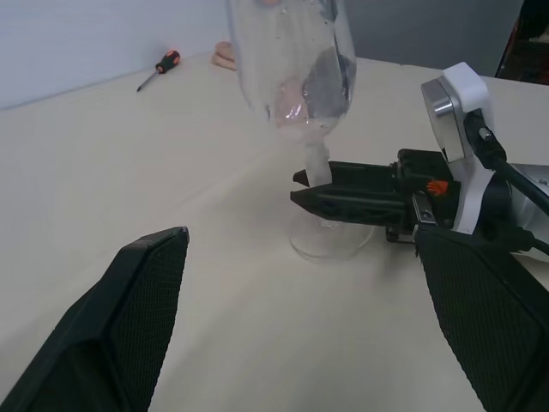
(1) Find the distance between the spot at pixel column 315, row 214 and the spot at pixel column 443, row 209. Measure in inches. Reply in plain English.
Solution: Measured point to point, the spot at pixel column 315, row 214 and the spot at pixel column 443, row 209 are 3.2 in apart.
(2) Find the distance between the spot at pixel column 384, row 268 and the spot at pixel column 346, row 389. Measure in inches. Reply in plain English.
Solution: Measured point to point, the spot at pixel column 384, row 268 and the spot at pixel column 346, row 389 are 3.8 in apart.
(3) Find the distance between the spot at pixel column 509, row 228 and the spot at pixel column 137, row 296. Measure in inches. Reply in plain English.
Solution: Measured point to point, the spot at pixel column 509, row 228 and the spot at pixel column 137, row 296 are 8.2 in apart.
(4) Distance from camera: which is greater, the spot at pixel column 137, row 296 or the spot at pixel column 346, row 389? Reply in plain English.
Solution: Given the spot at pixel column 137, row 296 and the spot at pixel column 346, row 389, the farther one from the lens is the spot at pixel column 346, row 389.
